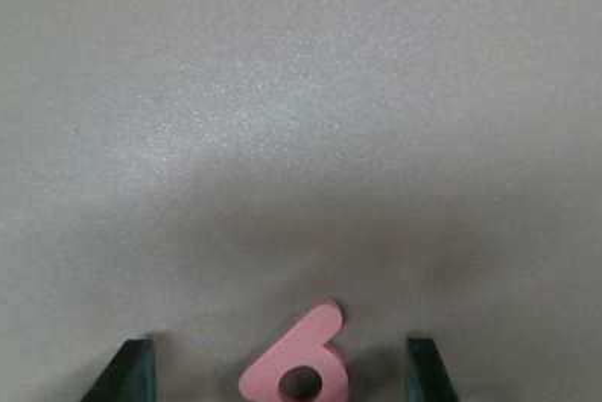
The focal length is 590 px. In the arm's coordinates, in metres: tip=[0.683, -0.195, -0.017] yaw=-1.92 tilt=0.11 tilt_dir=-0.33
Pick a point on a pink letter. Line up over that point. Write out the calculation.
Pink letter: pixel (298, 379)
Spot straight below the gripper: (279, 363)
Error right in the picture: about 0.006 m
Error up in the picture: about -0.002 m
Picture right, in the arm's axes = (cos(yaw), sin(yaw)) = (cos(-1.92), sin(-1.92)) = (-0.342, -0.940)
Picture up, in the arm's axes = (-sin(yaw), cos(yaw)) = (0.940, -0.342)
Move = error right * picture right + error up * picture up = 0.006 * (-0.342, -0.940) + (-0.002) * (0.940, -0.342) = (-0.004, -0.005) m
Goal = tip + move = (0.683, -0.195) + (-0.004, -0.005) = (0.679, -0.200) m
Distance to move = sqrt((-0.004)^2 + (-0.005)^2) = 0.006 m
Lined up before moving (within 0.02 m)? 0.006 < 0.02, so yes
